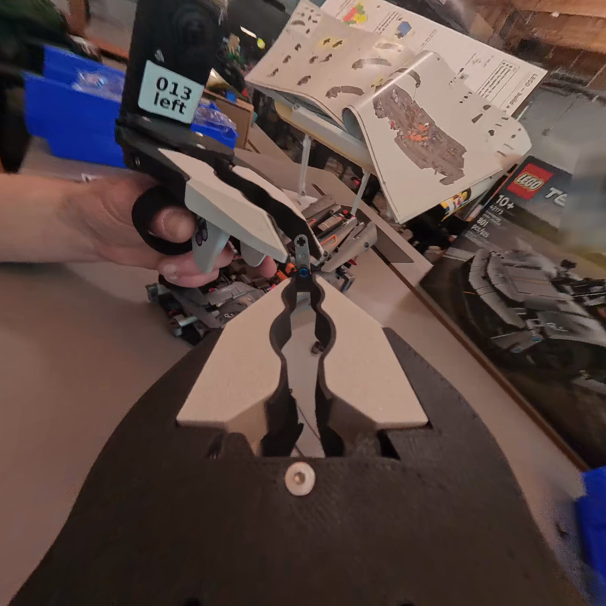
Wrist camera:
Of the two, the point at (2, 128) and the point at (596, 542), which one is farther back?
The point at (2, 128) lies farther out.
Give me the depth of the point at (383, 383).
It's about 0.073 m away.
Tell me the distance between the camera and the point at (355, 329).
Looks like 0.094 m.
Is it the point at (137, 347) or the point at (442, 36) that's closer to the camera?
The point at (137, 347) is closest.
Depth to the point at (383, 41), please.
It's about 0.455 m away.
